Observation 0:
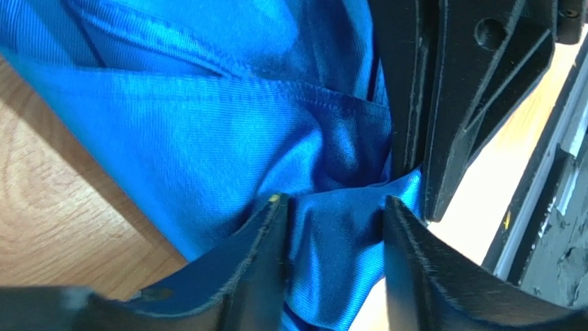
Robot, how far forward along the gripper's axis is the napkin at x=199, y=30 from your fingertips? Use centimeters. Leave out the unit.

4.3

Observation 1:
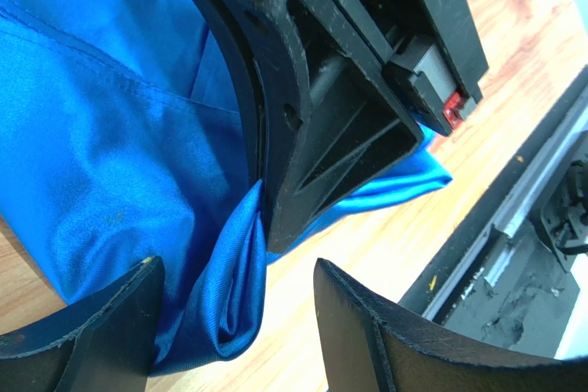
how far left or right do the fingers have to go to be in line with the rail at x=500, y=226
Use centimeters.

22.3 to the right

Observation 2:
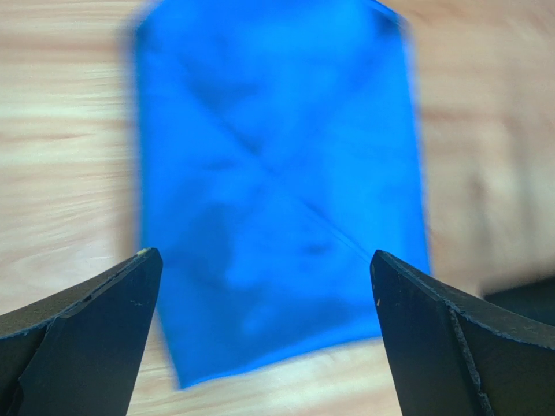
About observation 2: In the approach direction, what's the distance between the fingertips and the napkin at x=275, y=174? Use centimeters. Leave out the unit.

11.8

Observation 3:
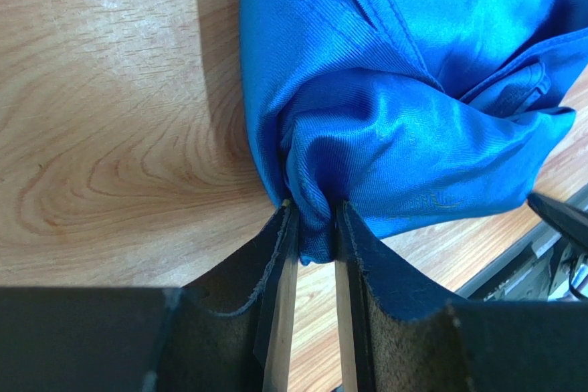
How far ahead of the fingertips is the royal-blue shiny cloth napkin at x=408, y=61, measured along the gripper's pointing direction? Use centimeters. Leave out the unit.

4.3

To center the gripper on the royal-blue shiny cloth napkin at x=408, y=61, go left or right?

right

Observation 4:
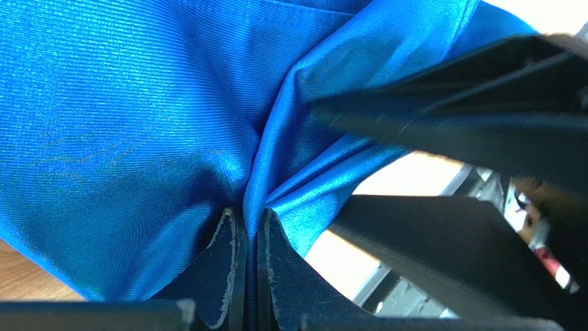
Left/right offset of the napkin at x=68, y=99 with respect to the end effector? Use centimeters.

4.2 to the left

